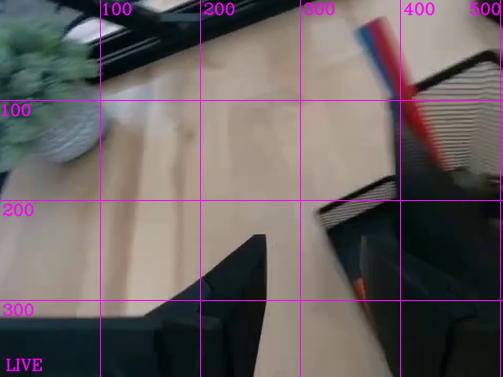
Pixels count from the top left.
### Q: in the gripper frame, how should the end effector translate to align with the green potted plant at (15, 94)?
Left: 23.3 cm; up: 3.3 cm

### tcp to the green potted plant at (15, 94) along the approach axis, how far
19.4 cm

